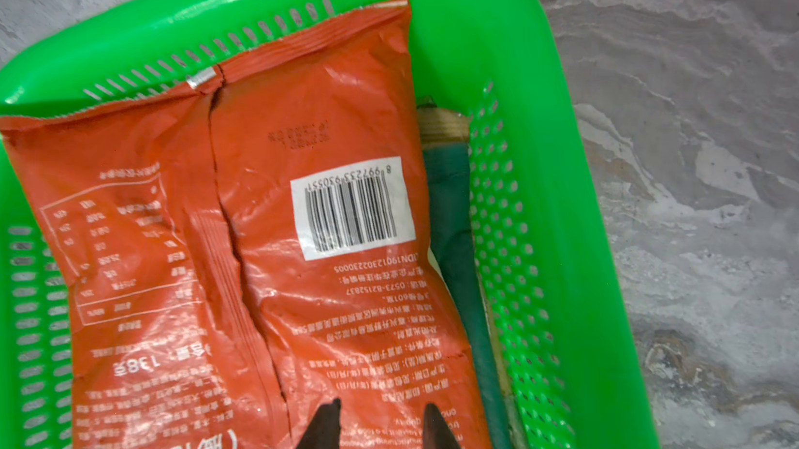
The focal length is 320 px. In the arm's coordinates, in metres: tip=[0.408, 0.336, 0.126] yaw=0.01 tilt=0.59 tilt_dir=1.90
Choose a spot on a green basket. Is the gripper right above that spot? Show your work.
Green basket: at (484, 52)
Spot straight below the gripper: (402, 376)
Error right in the image ≈ 0.033 m
Error up in the image ≈ 0.115 m
Image right, in the arm's axes = (cos(yaw), sin(yaw)) = (cos(0.01), sin(0.01)) = (1.000, 0.010)
Image up, in the arm's axes = (-sin(yaw), cos(yaw)) = (-0.010, 1.000)
Move = error right × image right + error up × image up = 0.033 × (1.000, 0.010) + 0.115 × (-0.010, 1.000) = (0.032, 0.115) m
Goal = tip + move = (0.408, 0.336) + (0.032, 0.115) = (0.440, 0.451) m
Distance to move = √(0.032² + 0.115²) = 0.119 m
Lined up (within 0.02 m)? 0.119 ≥ 0.02, so no
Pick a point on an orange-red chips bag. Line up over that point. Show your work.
Orange-red chips bag: at (323, 180)
Spot straight below the gripper: (402, 376)
Error right in the image ≈ -0.030 m
Error up in the image ≈ 0.074 m
Image right, in the arm's axes = (cos(yaw), sin(yaw)) = (cos(0.01), sin(0.01)) = (1.000, 0.010)
Image up, in the arm's axes = (-sin(yaw), cos(yaw)) = (-0.010, 1.000)
Move = error right × image right + error up × image up = -0.030 × (1.000, 0.010) + 0.074 × (-0.010, 1.000) = (-0.031, 0.074) m
Goal = tip + move = (0.408, 0.336) + (-0.031, 0.074) = (0.377, 0.410) m
Distance to move = √((-0.031)² + 0.074²) = 0.080 m
Already lined up (within 0.02 m)? 0.080 ≥ 0.02, so no
